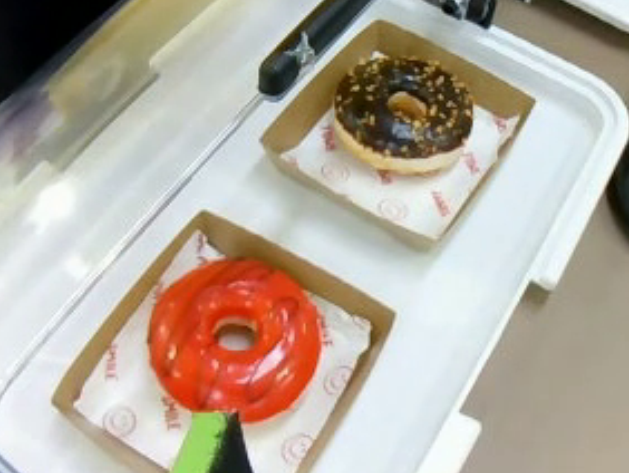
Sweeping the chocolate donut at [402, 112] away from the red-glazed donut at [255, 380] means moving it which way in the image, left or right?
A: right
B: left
A
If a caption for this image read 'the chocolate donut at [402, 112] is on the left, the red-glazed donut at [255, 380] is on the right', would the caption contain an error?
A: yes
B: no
A
